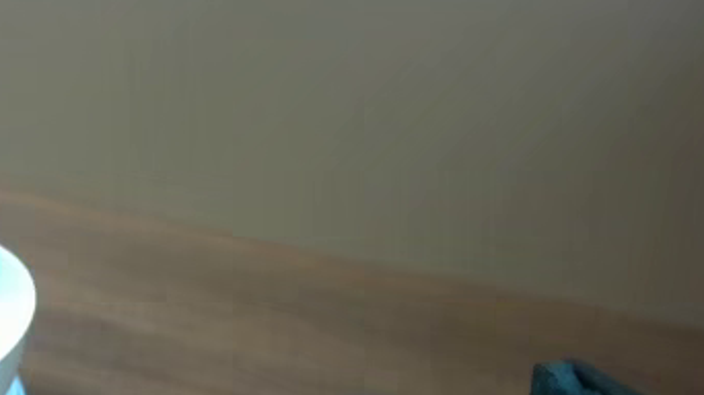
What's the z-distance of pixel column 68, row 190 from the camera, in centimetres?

It's 66.8 cm away.

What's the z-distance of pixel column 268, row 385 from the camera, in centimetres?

It's 49.8 cm away.

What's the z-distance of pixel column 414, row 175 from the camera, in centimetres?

It's 65.6 cm away.

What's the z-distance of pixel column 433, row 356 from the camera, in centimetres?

It's 57.7 cm away.

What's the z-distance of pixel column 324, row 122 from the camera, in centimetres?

It's 63.4 cm away.

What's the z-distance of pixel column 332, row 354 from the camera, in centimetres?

It's 54.8 cm away.

